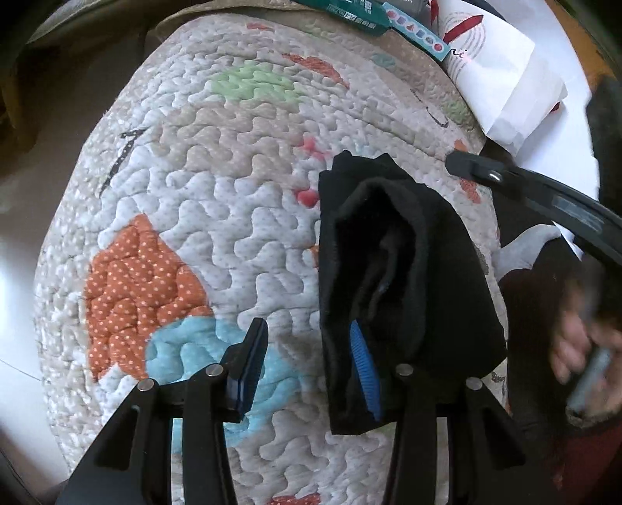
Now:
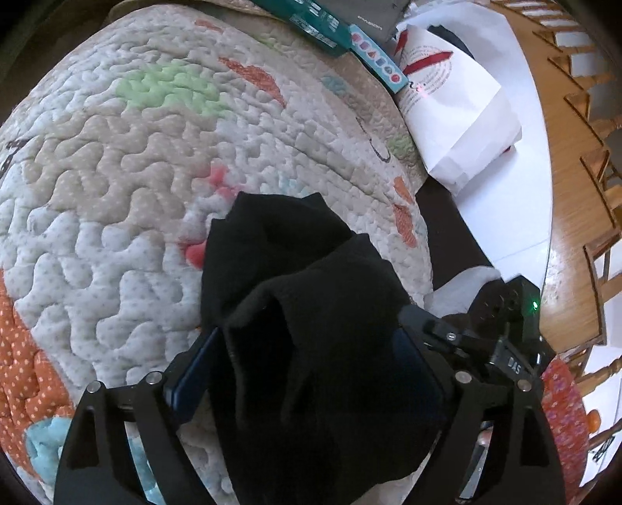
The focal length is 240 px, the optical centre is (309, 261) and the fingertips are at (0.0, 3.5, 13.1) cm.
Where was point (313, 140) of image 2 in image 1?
[376, 113]
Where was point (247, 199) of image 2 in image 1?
[342, 156]
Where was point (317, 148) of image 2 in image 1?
[381, 120]
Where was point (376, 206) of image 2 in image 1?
[439, 165]
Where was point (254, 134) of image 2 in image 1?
[328, 112]
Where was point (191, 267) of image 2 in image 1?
[302, 206]
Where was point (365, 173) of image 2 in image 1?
[426, 137]
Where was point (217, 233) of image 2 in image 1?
[326, 176]
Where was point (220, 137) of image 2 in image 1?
[304, 117]
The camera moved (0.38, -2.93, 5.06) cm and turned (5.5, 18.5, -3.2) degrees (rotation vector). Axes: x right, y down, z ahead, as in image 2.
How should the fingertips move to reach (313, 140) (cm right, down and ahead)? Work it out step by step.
Same point in image 1: (376, 113)
Lens distortion: too large to triangulate
Estimated depth: about 24.5 cm
Right of the camera: about 0.5 cm
Down from the camera: about -13.6 cm
From the fingertips = (right, down, depth) - fingertips = (0.5, -13.6, 24.5) - (0.0, 3.5, 13.1) = (0.5, -17.1, 11.4) cm
Between the fingers? no
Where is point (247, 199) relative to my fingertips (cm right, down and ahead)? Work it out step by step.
Same point in image 1: (342, 156)
Lens distortion: too large to triangulate
Estimated depth: about 14.4 cm
Right of the camera: about -3.9 cm
Down from the camera: about -3.9 cm
From the fingertips = (right, down, depth) - fingertips = (-3.9, -3.9, 14.4) - (0.0, 3.5, 13.1) = (-3.9, -7.4, 1.3) cm
Between the fingers? no
